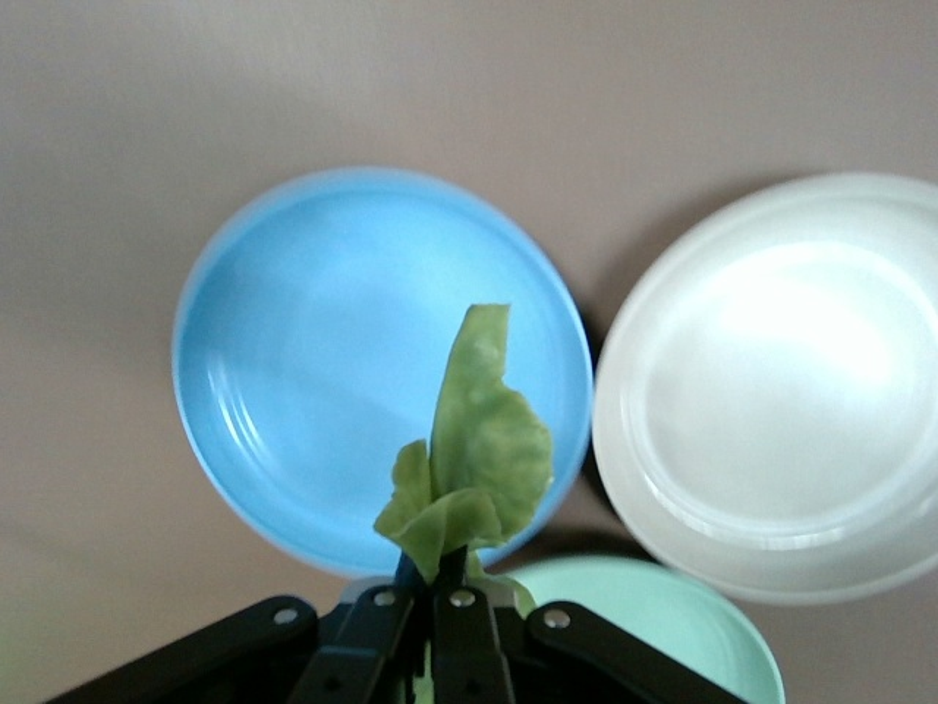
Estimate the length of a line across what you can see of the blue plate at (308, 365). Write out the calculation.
True size ≈ 19.1 cm
Opposite edges: (175, 392), (588, 350)
Apparent size = √((588 − 175)² + (392 − 350)²) = 415 px
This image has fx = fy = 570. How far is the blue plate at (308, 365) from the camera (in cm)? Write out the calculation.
Depth = focal length × true size ÷ apparent size = 570 × 19.1 ÷ 415 = 26.2 cm
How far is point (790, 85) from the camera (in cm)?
23.7
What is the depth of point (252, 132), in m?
0.256
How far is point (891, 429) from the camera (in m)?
0.261
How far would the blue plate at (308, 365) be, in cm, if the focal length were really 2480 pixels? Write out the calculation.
Depth = focal length × true size ÷ apparent size = 2480 × 19.1 ÷ 415 = 114.1 cm
